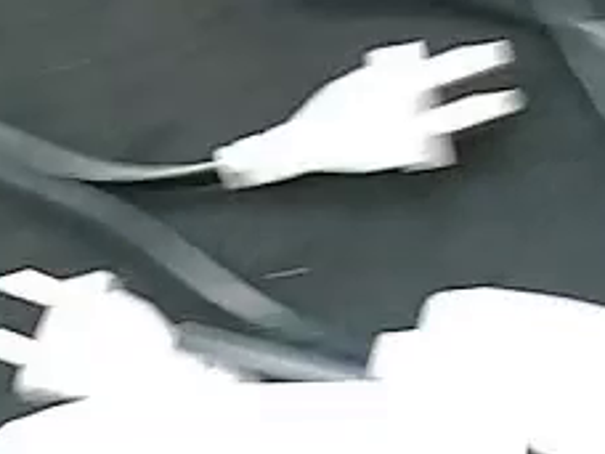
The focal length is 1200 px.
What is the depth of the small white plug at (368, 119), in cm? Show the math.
True size ≈ 2.1 cm
Endpoints: (363, 66), (374, 172)
Size in the image = √((374 − 363)² + (172 − 66)²) = 107 px
Distance from the camera = focal length × true size ÷ size in the image = 1200 × 2.1 ÷ 107 = 23.6 cm
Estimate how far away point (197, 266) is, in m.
0.25
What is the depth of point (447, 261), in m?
0.24
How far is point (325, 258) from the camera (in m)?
0.25
